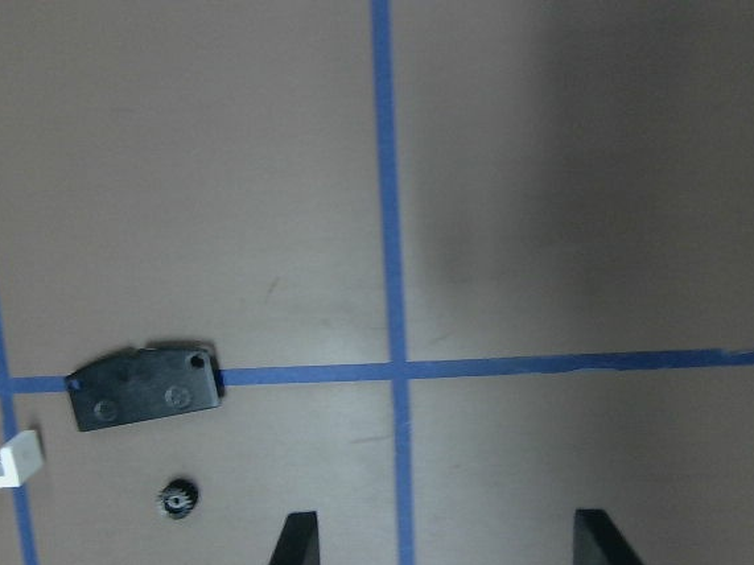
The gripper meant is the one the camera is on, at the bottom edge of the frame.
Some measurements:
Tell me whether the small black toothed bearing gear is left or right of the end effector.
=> left
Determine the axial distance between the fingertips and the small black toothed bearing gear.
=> 200 mm
